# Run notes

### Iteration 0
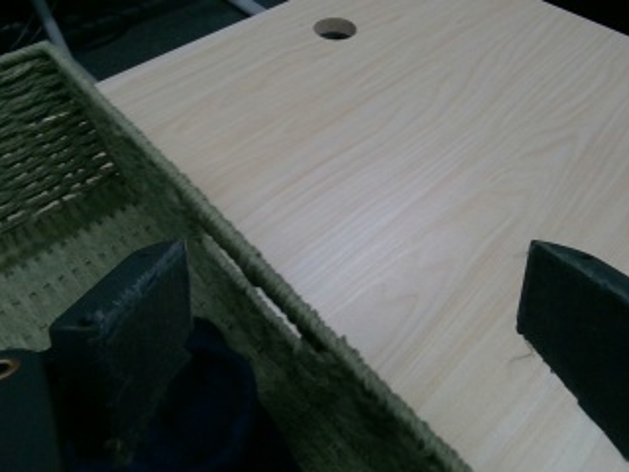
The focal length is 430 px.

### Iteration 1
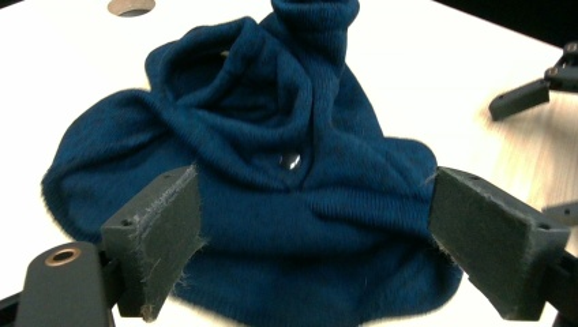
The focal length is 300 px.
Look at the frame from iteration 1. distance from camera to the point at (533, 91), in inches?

~9.0 inches

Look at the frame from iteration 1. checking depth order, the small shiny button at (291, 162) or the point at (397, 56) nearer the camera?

the small shiny button at (291, 162)

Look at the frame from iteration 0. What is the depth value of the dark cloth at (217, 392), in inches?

~7.9 inches

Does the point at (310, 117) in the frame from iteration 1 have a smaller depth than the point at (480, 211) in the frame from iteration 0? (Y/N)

Y

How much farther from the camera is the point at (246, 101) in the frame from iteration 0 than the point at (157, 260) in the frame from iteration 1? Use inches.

13.1 inches

